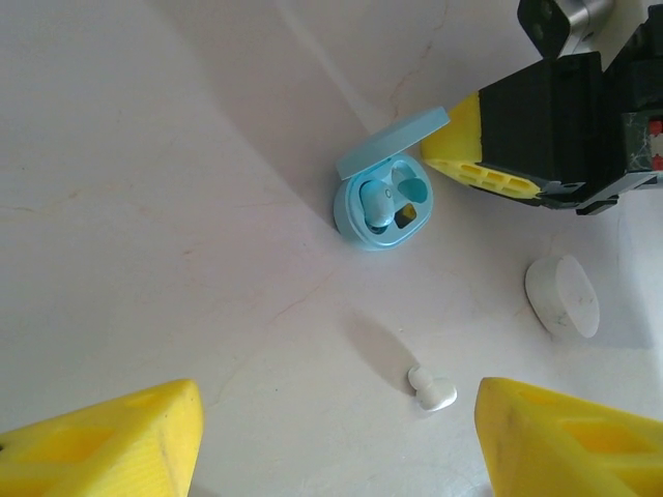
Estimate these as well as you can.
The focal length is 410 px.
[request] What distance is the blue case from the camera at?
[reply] 18.1 centimeters
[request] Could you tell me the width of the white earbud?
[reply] 1.5 centimeters
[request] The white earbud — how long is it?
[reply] 2.5 centimeters
